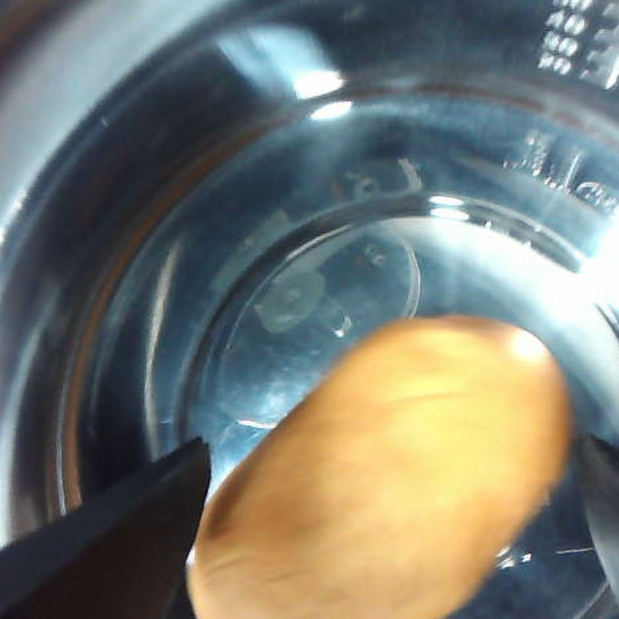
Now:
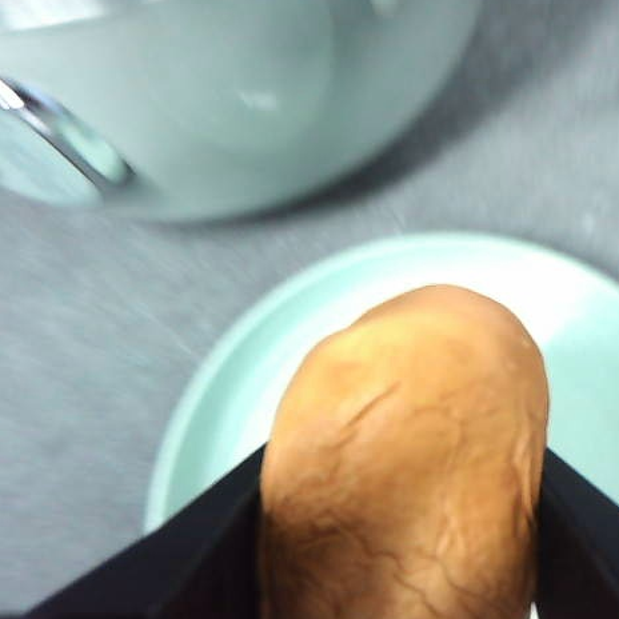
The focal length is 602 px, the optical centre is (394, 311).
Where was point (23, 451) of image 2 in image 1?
out of view
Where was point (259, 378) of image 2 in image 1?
out of view
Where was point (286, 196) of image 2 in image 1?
out of view
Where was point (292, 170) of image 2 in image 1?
out of view
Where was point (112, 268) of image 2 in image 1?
out of view
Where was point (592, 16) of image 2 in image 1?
out of view
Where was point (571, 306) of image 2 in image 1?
out of view
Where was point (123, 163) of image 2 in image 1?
out of view
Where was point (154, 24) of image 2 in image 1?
out of view
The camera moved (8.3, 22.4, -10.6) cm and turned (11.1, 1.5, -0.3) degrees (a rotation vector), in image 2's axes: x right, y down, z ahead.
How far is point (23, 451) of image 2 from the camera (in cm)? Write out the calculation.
Match in image 1: out of view, so can't triangulate
Depth ≈ 24.9 cm
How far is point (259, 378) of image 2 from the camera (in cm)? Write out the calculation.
Match in image 1: out of view, so can't triangulate
Depth ≈ 23.2 cm
